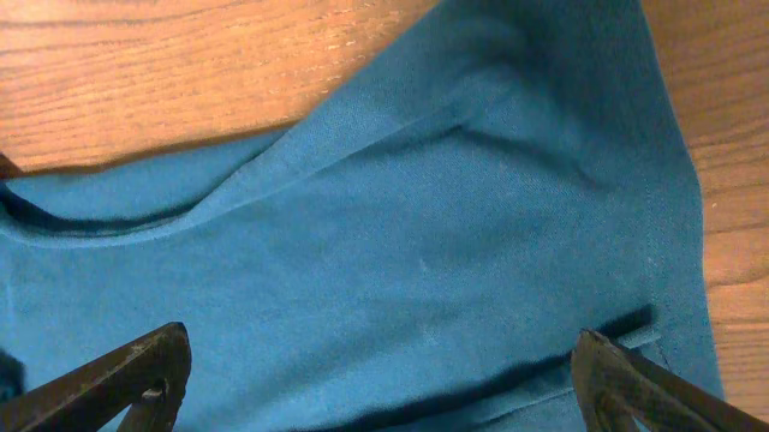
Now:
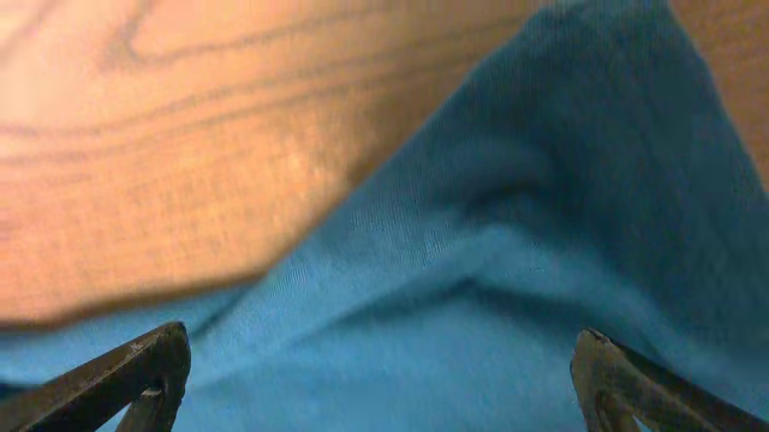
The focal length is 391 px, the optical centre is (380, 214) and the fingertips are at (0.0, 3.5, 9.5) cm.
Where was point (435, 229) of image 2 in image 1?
[438, 83]
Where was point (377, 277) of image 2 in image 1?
[389, 121]
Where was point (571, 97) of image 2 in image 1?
out of view
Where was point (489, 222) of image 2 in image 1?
[477, 81]
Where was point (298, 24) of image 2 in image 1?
out of view
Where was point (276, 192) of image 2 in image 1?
[313, 59]
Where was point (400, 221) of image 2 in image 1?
[412, 78]
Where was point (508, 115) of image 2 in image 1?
[499, 3]
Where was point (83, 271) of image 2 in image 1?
[137, 125]
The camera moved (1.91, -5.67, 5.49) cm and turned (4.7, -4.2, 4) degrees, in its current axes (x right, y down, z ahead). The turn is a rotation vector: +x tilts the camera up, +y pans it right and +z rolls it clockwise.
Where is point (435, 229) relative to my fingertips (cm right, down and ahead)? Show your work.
Match in image 1: (438, 83)
Lens distortion: small
Without the rotation = (438, 83) rotated by (-4.7, 4.2, -4) degrees = (458, 112)
Disparity in y = 112 - 229 = -117 px
Pixels from centre = 112 - 214 = -102 px
Depth = (focal length * move down - pixels from centre * move ahead) / disparity = (391 * (-5.67) - (-102) * 5.49) / (-117) = (-2216.97 - (-559.98)) / (-117) = -1656.99 / (-117) = 14.2 cm
Right of the camera = (x - centre x) * depth / focal length = (435 - 380) * 14.2 / 391 = 2.0 cm
Down from the camera = (y - centre y) * depth / focal length = (229 - 214) * 14.2 / 391 = 0.5 cm
From the fingertips = (right, down, depth) - fingertips = (2.0, 0.5, 14.2) - (0.0, 3.5, 9.5) = (2.0, -3.0, 4.7) cm
Would closing now pinch that exact spot? no
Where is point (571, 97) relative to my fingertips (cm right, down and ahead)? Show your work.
Match in image 1: out of view, so can't triangulate
Estimated depth: about 12.8 cm
Right of the camera = (x - centre x) * depth / focal length = (571 - 380) * 12.8 / 391 = 6.3 cm
Down from the camera = (y - centre y) * depth / focal length = (97 - 214) * 12.8 / 391 = -3.8 cm
From the fingertips = (right, down, depth) - fingertips = (6.3, -3.8, 12.8) - (0.0, 3.5, 9.5) = (6.3, -7.3, 3.3) cm
Would closing now pinch that exact spot? no
